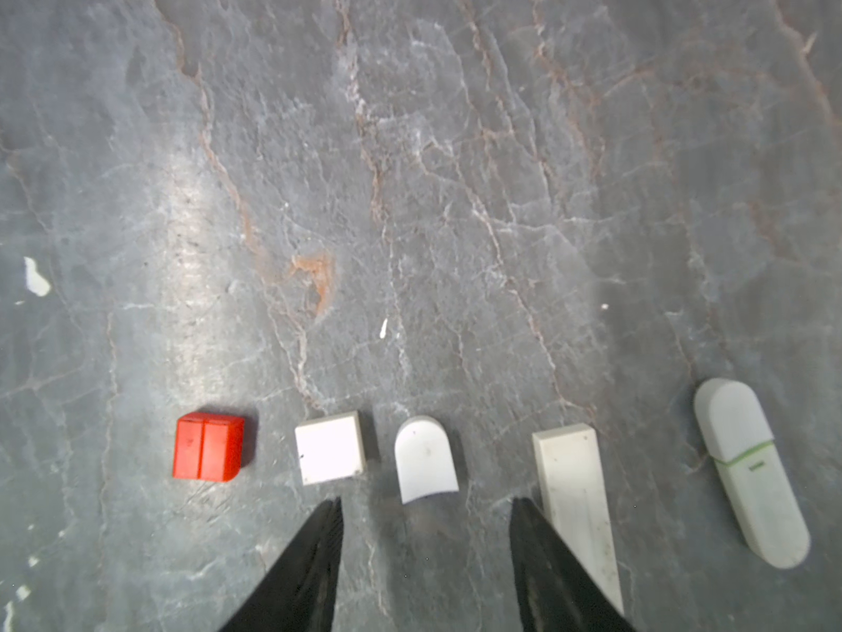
direction to move the round-ended white cap located at (426, 458) to reach the red cap located at (209, 448), left or right: left
From the square white cap located at (330, 448), the spot where the round-ended white cap located at (426, 458) is lies, in the camera's frame, 28 millimetres right, 3 millimetres down and 1 millimetre forward.
